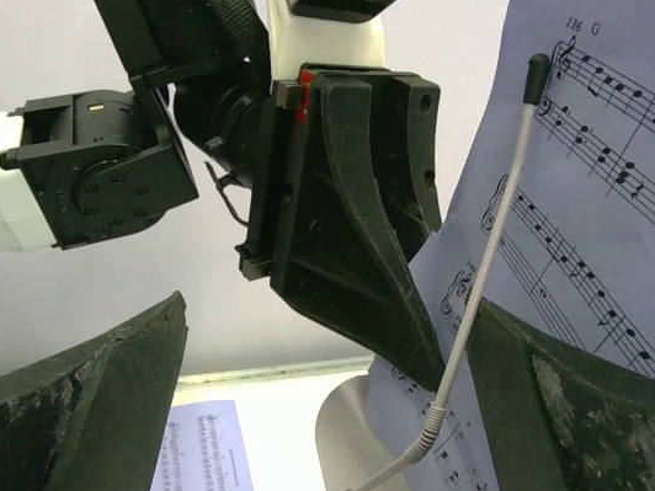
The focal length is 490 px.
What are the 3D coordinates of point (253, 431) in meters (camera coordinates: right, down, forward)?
(-0.107, 0.268, 0.700)

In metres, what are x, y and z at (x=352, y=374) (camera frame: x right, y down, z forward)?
(0.043, 0.221, 0.826)

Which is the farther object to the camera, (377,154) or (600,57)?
(377,154)

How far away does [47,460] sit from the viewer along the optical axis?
3.18 inches

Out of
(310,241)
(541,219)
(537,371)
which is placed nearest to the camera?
(537,371)

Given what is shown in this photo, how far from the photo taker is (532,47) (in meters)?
0.136

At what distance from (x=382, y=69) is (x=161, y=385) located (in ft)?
0.511

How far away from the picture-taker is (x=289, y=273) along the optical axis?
209 mm

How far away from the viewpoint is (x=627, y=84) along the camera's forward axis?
11.3cm

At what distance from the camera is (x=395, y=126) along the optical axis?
0.201 m

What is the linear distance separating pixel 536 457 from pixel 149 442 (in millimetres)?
90

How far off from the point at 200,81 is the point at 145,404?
170 mm

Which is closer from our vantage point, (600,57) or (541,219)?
(600,57)

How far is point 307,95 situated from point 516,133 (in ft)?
0.244

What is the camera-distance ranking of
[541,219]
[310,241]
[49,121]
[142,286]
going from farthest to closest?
1. [142,286]
2. [49,121]
3. [310,241]
4. [541,219]

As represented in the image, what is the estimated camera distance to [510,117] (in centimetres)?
14.6

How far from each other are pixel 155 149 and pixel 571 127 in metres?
0.187

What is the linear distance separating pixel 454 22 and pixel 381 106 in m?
0.424

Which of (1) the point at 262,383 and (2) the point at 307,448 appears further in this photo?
(1) the point at 262,383

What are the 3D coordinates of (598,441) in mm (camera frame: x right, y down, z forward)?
(40, 29, 70)

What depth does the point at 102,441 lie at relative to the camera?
3.87 inches

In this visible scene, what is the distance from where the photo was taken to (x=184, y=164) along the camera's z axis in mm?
248

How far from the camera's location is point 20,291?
24.36 inches
